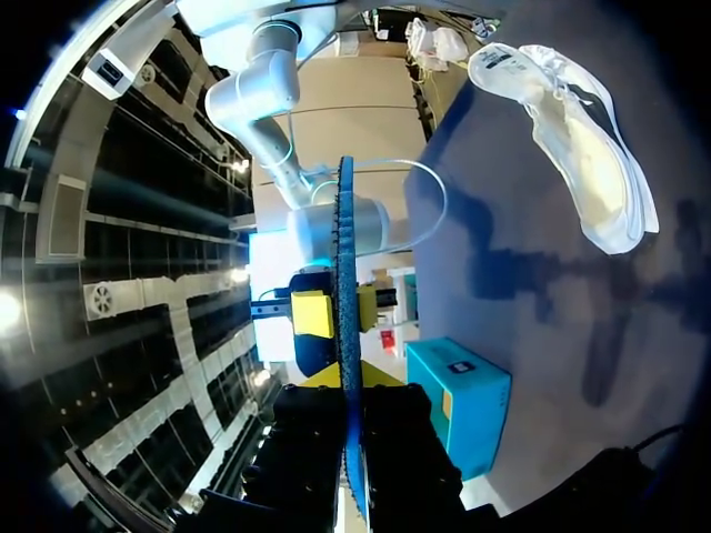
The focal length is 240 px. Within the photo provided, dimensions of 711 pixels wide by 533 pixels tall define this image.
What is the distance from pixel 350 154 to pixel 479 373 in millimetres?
2163

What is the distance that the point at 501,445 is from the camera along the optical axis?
1.114 feet

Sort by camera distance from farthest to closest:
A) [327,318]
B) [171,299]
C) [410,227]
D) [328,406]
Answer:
[171,299], [410,227], [327,318], [328,406]

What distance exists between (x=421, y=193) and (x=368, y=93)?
6.687 feet

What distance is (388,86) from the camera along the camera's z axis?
201.7 cm

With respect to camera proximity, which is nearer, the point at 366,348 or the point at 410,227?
the point at 410,227

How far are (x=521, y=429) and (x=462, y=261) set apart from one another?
1.449 ft

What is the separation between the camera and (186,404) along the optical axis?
3408mm

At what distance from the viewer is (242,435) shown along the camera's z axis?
193.38 inches

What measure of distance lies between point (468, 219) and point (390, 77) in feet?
8.52

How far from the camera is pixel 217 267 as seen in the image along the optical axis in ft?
16.50

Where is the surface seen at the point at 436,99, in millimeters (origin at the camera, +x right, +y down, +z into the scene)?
(834, -1746, 1796)

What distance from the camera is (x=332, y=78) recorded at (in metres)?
1.97

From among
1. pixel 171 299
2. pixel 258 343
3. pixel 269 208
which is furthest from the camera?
pixel 171 299

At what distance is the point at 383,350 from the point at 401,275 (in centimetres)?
67.3

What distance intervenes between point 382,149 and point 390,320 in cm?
162.8

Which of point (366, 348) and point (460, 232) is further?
point (366, 348)

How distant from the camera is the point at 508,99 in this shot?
25.9 cm

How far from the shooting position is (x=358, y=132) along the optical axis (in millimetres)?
2061

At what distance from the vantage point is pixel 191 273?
420.9cm

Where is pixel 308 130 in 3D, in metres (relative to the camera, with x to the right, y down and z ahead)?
(-0.455, -1.423, 2.026)

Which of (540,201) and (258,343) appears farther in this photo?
(258,343)

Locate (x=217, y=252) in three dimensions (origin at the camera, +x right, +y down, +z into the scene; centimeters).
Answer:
(-332.5, -47.2, 504.1)
